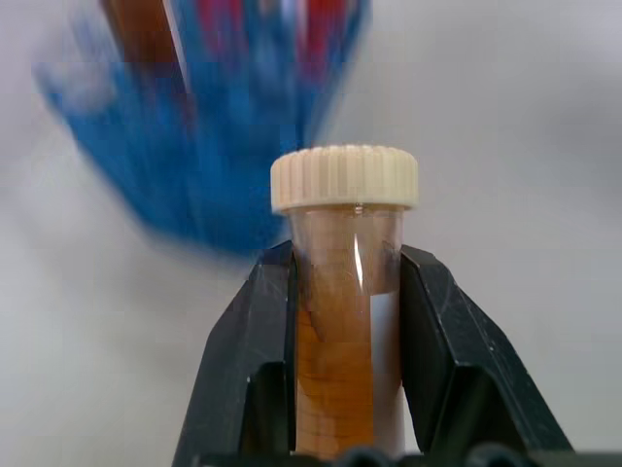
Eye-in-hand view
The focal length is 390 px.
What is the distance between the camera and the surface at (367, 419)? 0.080 meters
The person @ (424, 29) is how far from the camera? Not in this picture
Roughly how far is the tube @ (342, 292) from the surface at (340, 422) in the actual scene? 0.028 meters
